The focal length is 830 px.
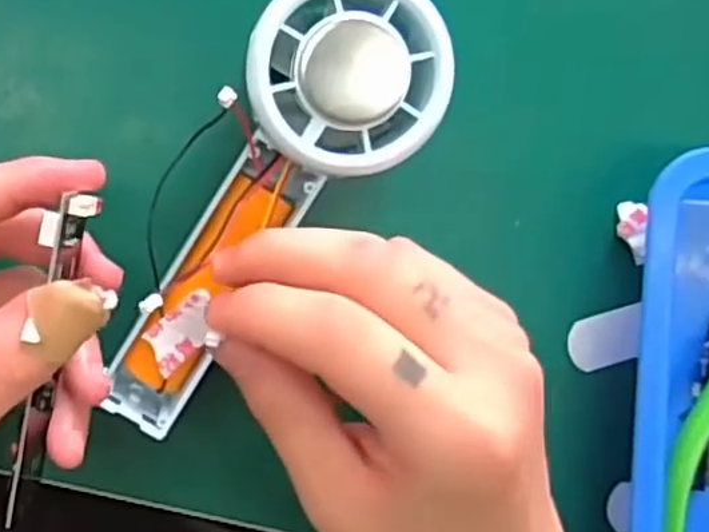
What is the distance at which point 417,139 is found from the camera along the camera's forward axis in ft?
0.77

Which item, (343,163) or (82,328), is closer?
(82,328)

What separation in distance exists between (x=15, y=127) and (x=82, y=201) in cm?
7.0

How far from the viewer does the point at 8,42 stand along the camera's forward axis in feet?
0.85

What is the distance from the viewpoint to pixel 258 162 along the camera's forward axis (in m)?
0.24

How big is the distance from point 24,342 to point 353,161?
0.10 metres

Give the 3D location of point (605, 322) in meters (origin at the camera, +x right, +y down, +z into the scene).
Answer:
(0.088, 0.019, 0.306)

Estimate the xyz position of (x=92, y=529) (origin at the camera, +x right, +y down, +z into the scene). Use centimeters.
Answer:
(-10.6, 10.5, 33.3)

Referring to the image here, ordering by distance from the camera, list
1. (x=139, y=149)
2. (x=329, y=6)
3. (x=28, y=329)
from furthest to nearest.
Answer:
(x=139, y=149)
(x=329, y=6)
(x=28, y=329)

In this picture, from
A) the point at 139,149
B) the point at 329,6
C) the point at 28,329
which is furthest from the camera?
the point at 139,149

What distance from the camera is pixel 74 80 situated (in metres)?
0.27

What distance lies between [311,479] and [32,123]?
14.6 centimetres

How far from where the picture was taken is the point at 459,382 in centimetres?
20.8

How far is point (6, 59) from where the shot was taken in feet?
0.85

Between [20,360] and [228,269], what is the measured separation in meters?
0.06

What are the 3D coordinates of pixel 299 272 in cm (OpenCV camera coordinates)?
(-1.4, 0.1, 21.2)

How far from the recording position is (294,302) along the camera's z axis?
0.672 ft

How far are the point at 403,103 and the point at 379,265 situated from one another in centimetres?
5.0

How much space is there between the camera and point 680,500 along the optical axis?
0.985ft

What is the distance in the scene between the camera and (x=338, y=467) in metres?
0.23

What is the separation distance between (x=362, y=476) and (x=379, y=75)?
108mm

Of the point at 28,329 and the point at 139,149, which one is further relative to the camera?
the point at 139,149

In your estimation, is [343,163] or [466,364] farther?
[343,163]
